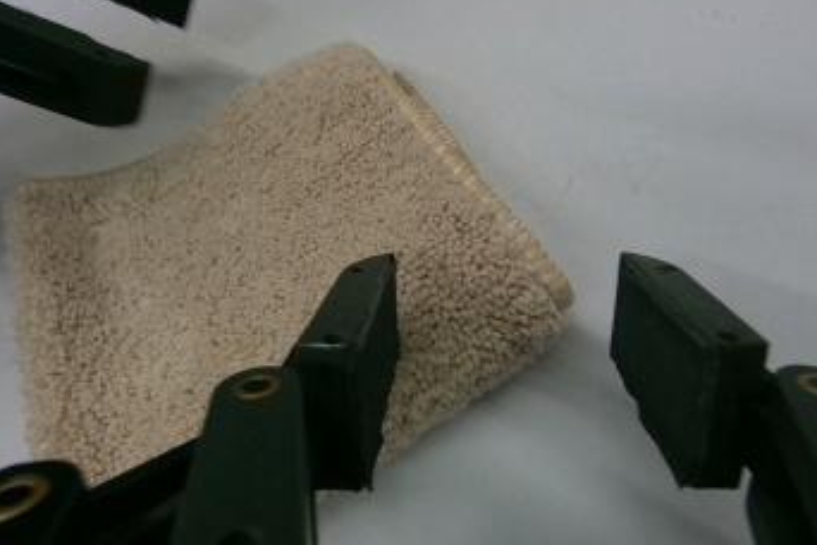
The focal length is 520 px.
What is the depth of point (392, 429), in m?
0.098
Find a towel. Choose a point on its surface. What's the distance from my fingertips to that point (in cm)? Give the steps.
Where the fingertips would meet: at (503, 288), depth ~ 11.2 cm
Towel: at (254, 237), depth ~ 13.3 cm
Forward = object depth - fingertip depth = 13.3 - 11.2 = 2.1 cm
Right of the fingertips ~ -6.2 cm
Down from the fingertips ~ -1.2 cm
Total distance = sqrt(forward**2 + right**2 + down**2) = sqrt(2.1**2 + (-6.2)**2 + (-1.2)**2) = 6.7 cm
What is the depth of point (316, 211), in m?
0.130
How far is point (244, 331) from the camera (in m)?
0.111
